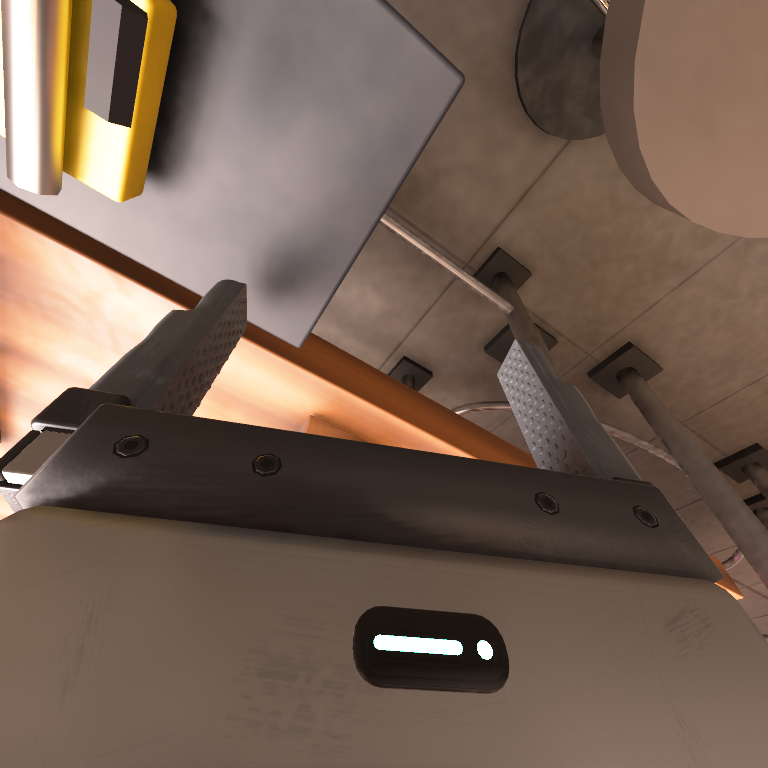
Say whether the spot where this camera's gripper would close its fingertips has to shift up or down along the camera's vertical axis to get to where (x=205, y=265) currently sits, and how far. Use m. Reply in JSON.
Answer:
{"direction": "up", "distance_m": 0.027}

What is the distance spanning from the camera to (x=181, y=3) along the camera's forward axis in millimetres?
100

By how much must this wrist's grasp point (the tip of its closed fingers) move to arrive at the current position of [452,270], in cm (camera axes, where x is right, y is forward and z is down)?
(16.9, 73.1, -25.8)

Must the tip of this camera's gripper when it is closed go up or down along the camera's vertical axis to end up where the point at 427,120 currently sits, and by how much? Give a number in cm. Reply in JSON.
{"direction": "up", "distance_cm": 6.2}

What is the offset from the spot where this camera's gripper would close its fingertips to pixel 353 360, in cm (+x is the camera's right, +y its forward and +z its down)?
(-2.4, 13.2, 0.3)

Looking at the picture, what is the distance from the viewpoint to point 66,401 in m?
0.071

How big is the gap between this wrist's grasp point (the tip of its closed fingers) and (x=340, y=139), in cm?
6.9

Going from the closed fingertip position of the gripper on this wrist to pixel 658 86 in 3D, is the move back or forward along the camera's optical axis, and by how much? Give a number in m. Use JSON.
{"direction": "forward", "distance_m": 0.193}

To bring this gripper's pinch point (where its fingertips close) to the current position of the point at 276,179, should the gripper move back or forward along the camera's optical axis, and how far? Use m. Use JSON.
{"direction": "back", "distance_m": 0.024}

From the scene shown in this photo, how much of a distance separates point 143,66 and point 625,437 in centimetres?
157.4

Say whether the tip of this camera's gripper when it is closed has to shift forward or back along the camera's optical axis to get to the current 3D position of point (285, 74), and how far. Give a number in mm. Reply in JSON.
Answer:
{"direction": "back", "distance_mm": 43}

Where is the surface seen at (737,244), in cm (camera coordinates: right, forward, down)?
(104.9, 106.2, -41.4)

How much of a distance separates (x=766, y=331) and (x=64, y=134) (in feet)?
5.934

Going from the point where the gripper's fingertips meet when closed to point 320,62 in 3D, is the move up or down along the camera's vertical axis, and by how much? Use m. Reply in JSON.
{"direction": "up", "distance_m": 0.074}

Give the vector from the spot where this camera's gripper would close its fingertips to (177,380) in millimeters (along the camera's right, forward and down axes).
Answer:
(-52, -60, 21)

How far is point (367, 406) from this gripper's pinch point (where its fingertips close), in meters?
0.118

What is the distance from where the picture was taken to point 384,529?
0.054 meters

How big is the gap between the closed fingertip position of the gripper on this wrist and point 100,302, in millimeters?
188

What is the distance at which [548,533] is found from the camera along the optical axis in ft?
0.199

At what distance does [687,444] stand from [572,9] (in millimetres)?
1110
